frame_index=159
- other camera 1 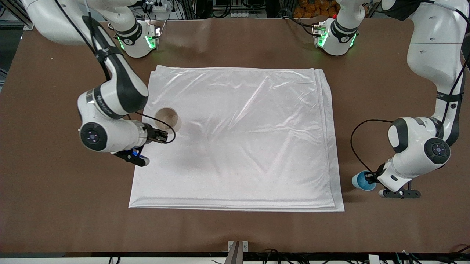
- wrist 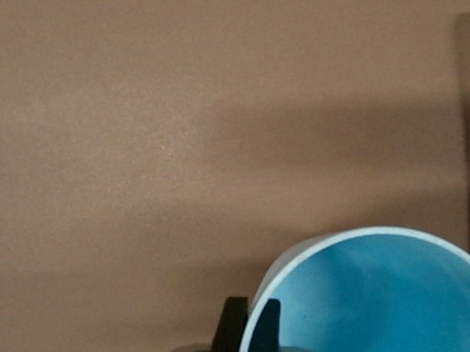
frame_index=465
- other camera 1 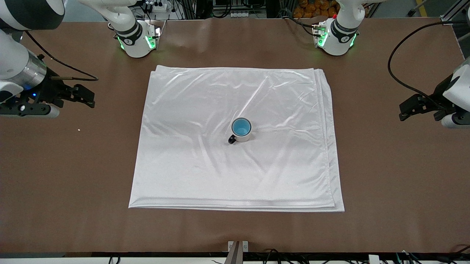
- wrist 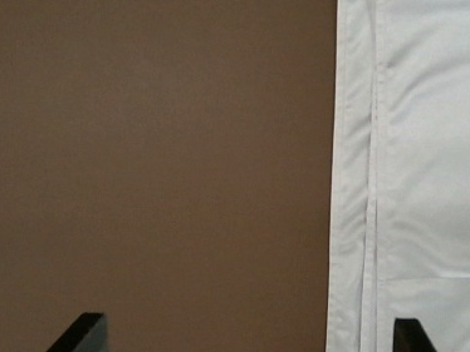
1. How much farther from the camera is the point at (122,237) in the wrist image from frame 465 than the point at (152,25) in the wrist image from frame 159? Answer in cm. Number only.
39.5
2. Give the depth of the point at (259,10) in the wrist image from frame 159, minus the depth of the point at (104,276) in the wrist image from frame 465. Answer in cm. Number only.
-41.0
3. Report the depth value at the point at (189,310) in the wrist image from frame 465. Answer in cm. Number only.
61.7
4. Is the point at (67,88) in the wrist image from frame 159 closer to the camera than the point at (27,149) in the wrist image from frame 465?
Yes.
